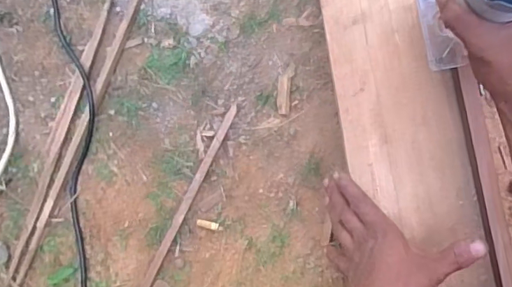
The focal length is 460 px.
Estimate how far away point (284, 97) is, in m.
0.61
